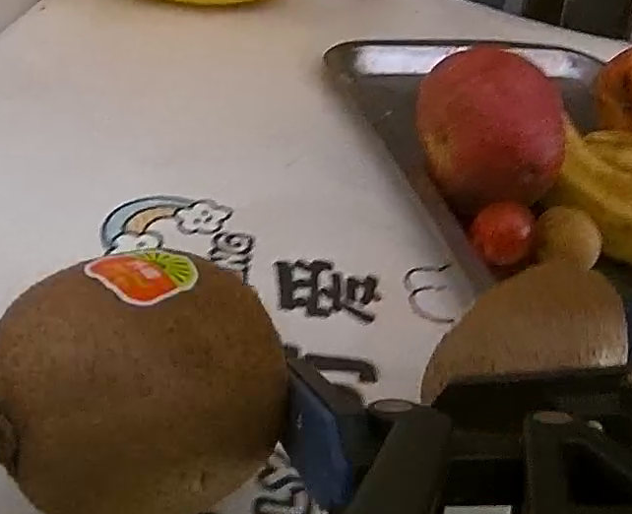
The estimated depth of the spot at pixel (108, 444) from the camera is 114 mm.
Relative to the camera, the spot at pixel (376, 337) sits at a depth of 242 mm.
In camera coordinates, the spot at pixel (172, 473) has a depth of 119 mm.
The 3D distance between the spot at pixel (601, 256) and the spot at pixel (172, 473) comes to 238 mm.
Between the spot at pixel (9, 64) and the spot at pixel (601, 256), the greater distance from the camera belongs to the spot at pixel (9, 64).
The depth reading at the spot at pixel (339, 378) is 223 mm.
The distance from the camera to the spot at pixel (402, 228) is 298 mm.
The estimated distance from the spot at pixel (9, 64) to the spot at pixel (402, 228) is 240 mm.
